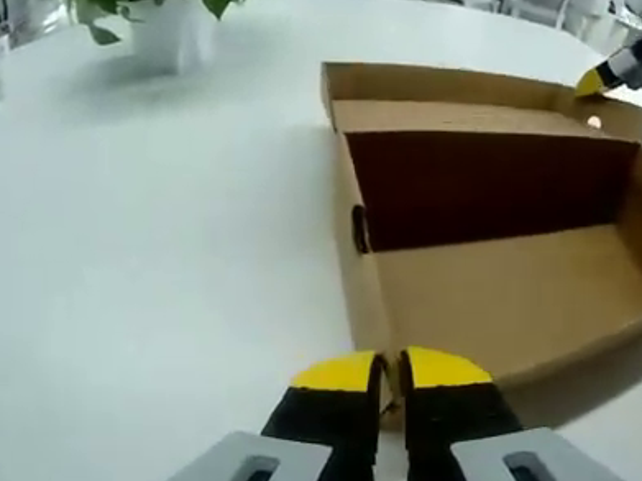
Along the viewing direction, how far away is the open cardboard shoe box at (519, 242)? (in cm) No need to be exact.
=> about 25 centimetres
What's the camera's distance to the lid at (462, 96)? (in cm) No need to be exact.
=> about 33 centimetres
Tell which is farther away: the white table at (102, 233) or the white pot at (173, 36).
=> the white pot
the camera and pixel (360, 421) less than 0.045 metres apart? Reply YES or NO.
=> NO
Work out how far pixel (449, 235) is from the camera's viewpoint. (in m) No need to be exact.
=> about 0.26 metres
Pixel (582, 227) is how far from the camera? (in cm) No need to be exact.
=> about 26 centimetres
